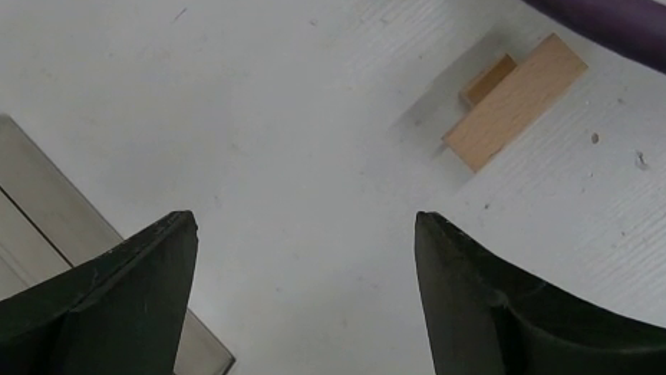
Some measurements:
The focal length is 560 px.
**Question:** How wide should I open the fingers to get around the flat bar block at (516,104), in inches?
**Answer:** 1.4 inches

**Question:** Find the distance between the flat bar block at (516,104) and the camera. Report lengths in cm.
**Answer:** 27.6 centimetres

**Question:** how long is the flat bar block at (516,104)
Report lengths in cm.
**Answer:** 7.4 centimetres

